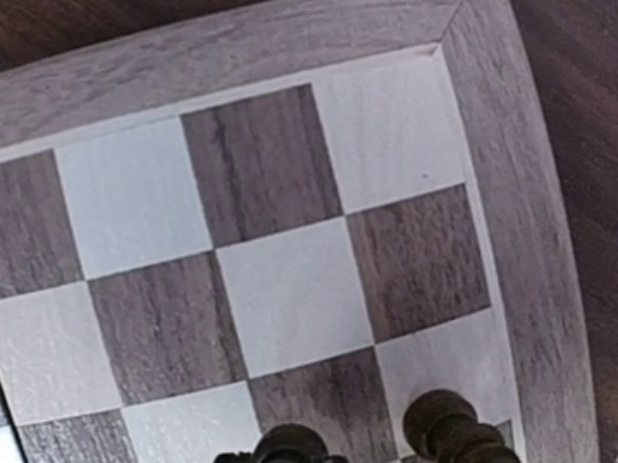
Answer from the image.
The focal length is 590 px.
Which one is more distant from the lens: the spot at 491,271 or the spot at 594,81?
The spot at 594,81
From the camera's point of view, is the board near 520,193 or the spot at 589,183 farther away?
The spot at 589,183
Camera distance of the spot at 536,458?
Approx. 5.5 inches
